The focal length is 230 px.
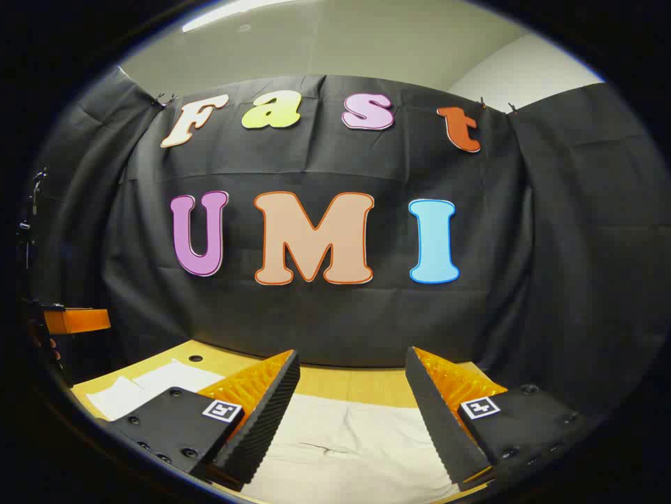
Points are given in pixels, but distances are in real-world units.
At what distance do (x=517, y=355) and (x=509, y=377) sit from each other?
0.420 feet

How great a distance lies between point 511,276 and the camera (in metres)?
0.635

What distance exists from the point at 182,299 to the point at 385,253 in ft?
2.467

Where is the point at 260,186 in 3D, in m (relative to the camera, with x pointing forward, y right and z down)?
(0.672, -0.246, -0.240)

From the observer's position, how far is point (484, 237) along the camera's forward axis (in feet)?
2.141

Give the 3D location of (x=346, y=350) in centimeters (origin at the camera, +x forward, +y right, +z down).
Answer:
(66.7, 3.1, 36.2)

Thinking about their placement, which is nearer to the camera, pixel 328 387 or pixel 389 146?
pixel 328 387

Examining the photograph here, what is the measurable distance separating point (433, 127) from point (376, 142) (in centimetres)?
26.9

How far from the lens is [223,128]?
0.696 metres

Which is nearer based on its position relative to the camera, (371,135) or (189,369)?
(189,369)

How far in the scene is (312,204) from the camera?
0.669 m

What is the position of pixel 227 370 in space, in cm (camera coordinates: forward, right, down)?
(57.9, -36.6, 43.4)

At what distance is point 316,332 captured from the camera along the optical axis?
0.672 meters

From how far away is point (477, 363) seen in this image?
638mm

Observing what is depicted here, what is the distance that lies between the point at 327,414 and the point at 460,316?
53.6cm

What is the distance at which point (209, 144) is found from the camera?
0.687 m

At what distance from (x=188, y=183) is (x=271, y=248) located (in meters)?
0.458

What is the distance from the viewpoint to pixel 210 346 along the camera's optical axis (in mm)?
733

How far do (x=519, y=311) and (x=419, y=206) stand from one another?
0.624 metres

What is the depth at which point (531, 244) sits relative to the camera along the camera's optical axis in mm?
638
